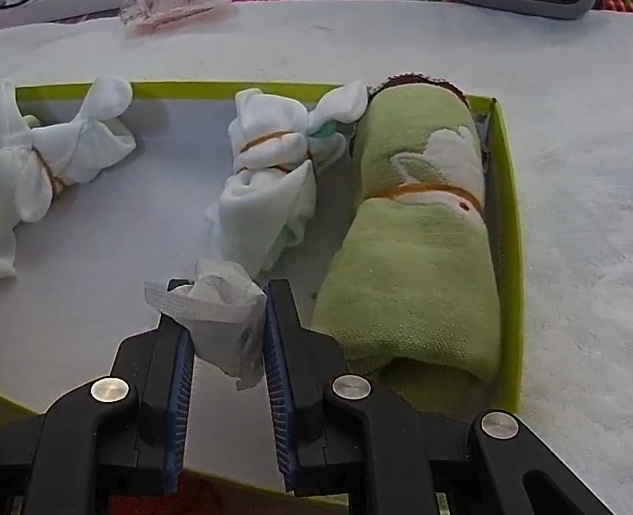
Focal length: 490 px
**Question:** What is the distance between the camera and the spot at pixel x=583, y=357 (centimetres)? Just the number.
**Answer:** 15.4

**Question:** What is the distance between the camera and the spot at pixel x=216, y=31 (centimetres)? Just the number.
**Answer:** 28.7

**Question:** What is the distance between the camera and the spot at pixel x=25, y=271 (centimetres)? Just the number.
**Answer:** 18.6

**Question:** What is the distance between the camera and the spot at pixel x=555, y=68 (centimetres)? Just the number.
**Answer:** 23.9

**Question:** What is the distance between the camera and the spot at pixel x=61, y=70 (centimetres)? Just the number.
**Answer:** 28.0

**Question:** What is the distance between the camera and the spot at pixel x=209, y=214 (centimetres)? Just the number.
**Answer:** 18.4

